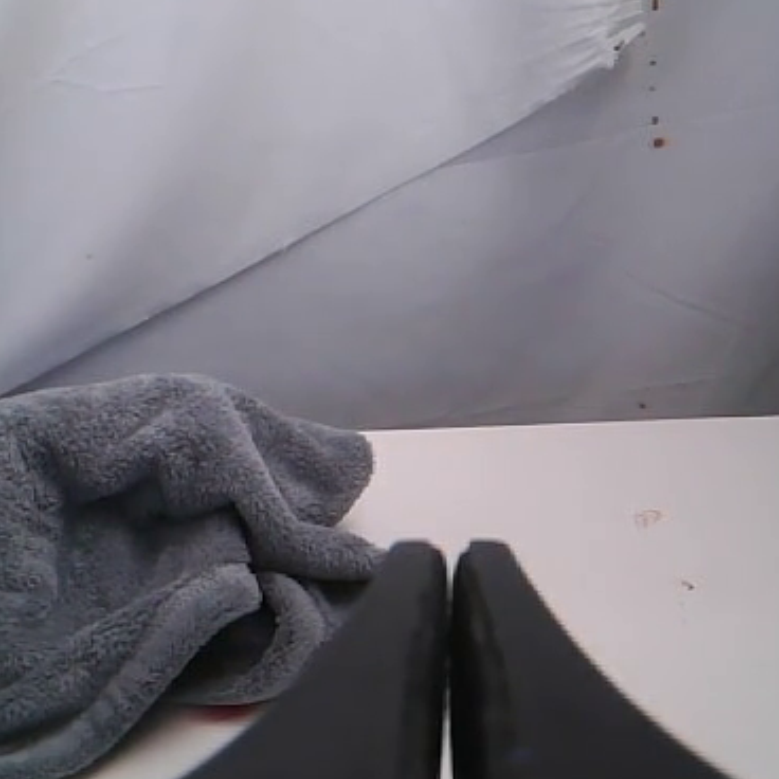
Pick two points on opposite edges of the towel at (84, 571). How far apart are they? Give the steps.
Real span ≈ 15.2 cm
Opposite edges: (10, 397), (143, 711)
Span in pixels = √((143 - 10)² + (711 - 397)²) = 341 px
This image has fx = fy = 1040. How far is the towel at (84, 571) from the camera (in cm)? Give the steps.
Depth = focal length × real span / span in pixels = 1040 × 15.2 / 341 = 46.4 cm
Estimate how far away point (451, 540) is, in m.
0.578
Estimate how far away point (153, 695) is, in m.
0.430
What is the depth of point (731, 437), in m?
0.674
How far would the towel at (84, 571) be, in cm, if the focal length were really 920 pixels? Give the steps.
Depth = focal length × real span / span in pixels = 920 × 15.2 / 341 = 41.0 cm
